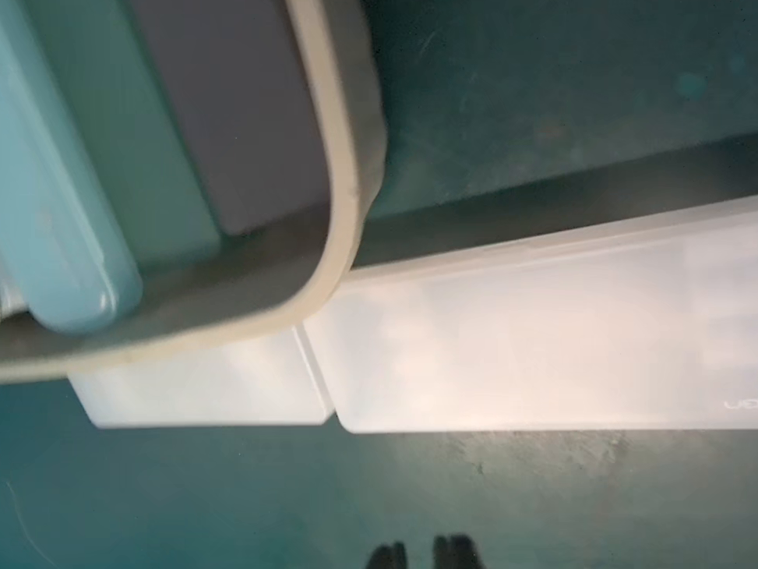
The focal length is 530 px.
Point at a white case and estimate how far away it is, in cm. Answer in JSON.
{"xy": [666, 321], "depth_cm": 17.4}
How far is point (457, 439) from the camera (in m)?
0.256
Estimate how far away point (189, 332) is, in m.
0.213
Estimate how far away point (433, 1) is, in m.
0.184
